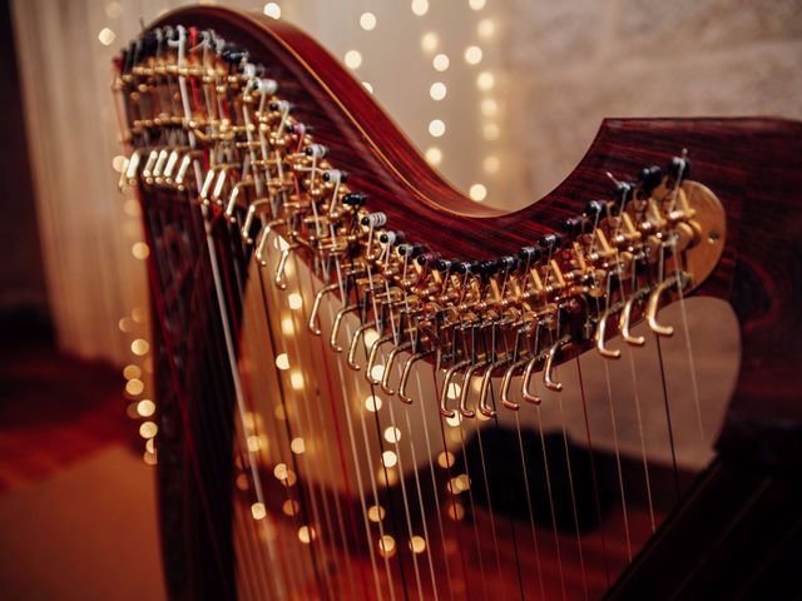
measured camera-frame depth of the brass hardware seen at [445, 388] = 569 mm
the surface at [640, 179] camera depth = 481 mm
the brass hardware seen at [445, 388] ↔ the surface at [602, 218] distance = 126 mm
